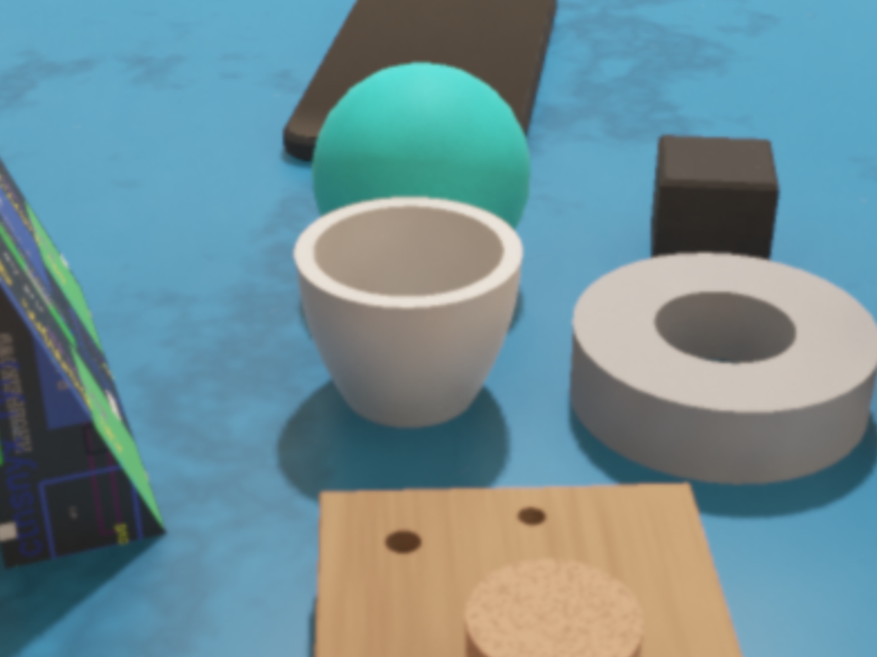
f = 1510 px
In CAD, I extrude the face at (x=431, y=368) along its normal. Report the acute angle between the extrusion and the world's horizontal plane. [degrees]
13
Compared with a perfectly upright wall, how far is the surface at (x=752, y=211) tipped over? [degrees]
0
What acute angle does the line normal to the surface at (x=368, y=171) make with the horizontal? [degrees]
25
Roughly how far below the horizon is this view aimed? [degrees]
31
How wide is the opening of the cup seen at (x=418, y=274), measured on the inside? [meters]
0.043
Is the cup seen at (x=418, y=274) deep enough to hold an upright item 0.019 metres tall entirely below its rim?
yes
